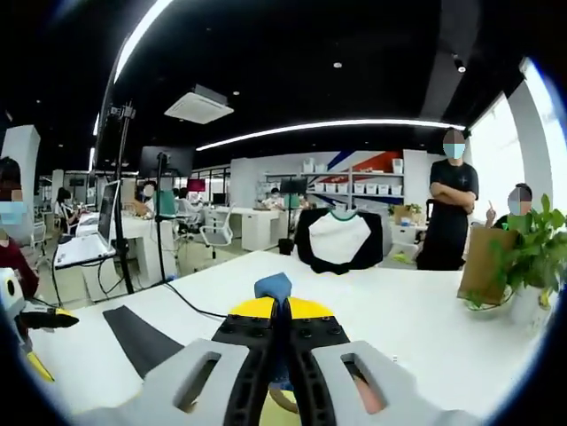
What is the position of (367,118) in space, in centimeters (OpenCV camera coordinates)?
(165.2, -180.7, 302.5)

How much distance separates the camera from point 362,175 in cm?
451.2

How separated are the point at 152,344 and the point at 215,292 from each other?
296 mm

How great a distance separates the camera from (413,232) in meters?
2.04

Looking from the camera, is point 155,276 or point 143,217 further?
point 143,217

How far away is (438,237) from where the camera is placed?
1.00 metres

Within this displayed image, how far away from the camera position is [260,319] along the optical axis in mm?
77

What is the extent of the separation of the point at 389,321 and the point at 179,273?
94.66 inches

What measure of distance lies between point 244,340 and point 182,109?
10.919 ft

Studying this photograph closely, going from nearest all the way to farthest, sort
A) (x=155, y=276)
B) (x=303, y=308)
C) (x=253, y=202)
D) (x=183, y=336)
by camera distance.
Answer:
(x=303, y=308) → (x=183, y=336) → (x=155, y=276) → (x=253, y=202)

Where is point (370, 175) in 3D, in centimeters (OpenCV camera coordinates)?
(230.7, -95.1, 440.5)

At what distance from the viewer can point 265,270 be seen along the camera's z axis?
0.76m

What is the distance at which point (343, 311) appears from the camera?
0.45 m

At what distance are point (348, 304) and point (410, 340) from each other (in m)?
0.23

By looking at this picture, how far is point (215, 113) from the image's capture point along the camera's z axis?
274.2 centimetres

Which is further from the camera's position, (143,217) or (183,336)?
(143,217)

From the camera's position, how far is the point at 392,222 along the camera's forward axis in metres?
2.44

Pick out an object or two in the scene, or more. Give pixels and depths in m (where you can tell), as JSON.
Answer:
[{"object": "person", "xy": [451, 208]}, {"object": "potted plant", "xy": [532, 253]}, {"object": "grey sleeve", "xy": [146, 339], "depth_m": 0.250}, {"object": "brown paper bag", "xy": [485, 264]}]
